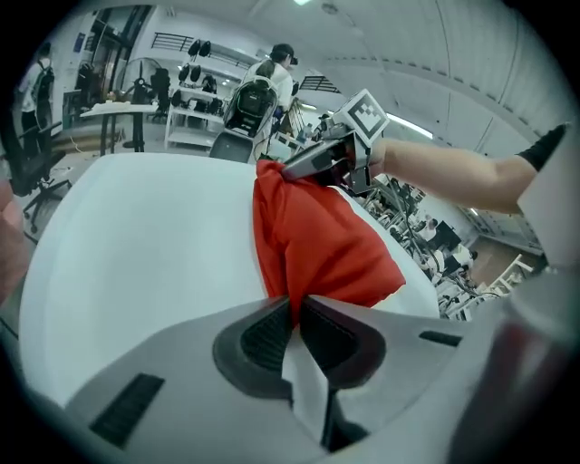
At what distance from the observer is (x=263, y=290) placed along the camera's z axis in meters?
0.119

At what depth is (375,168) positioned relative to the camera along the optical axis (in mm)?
210

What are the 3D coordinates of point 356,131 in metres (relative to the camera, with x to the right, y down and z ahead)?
(0.085, -0.130, 0.150)

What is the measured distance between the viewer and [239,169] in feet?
0.952

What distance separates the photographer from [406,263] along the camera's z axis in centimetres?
35.1

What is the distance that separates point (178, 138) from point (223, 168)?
2741 millimetres

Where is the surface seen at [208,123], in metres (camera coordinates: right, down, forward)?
(-2.186, -2.749, 2.703)

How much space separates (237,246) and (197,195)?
103 millimetres

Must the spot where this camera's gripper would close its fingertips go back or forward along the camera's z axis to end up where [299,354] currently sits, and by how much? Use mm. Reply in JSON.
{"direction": "back", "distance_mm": 21}

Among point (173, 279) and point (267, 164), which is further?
point (267, 164)

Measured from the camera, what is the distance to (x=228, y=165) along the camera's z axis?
0.281 meters

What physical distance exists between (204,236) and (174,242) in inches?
1.21

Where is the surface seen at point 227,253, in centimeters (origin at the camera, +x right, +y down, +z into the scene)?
(-6.6, 2.4, 12.9)

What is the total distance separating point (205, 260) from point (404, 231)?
3.850 meters

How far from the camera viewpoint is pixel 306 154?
0.612ft

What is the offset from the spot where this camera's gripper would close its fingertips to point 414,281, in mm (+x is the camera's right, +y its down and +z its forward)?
(327, 91, 180)

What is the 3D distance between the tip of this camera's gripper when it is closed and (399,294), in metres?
0.234

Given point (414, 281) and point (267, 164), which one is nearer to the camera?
point (267, 164)

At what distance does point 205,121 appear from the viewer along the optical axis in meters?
2.630

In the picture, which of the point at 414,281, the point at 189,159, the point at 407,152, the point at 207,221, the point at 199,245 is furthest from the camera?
the point at 414,281

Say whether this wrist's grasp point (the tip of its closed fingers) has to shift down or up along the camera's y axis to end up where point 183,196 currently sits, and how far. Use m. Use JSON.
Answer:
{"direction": "up", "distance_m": 0.098}

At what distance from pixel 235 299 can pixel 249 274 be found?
29 mm

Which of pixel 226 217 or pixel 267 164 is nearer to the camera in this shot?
pixel 226 217

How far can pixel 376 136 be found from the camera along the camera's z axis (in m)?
0.154

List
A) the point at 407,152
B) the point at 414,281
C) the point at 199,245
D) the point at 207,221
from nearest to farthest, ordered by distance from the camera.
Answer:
1. the point at 199,245
2. the point at 207,221
3. the point at 407,152
4. the point at 414,281

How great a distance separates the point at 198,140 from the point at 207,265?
2993 mm

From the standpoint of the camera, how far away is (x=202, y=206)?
0.517ft
